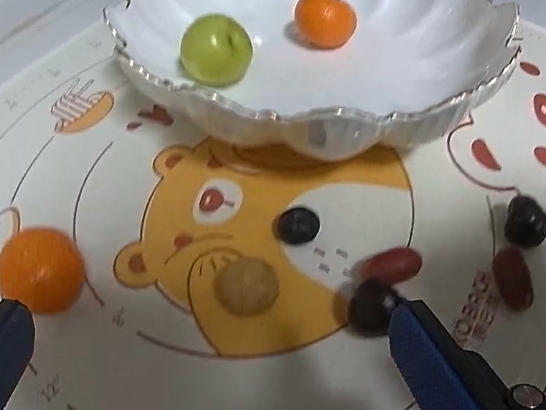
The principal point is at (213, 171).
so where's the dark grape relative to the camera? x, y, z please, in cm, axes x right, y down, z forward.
4.3, 2.4, 21.5

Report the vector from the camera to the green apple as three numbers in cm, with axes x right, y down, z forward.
0.4, -8.0, 26.6

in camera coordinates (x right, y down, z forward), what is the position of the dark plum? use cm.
16.2, 2.2, 18.4

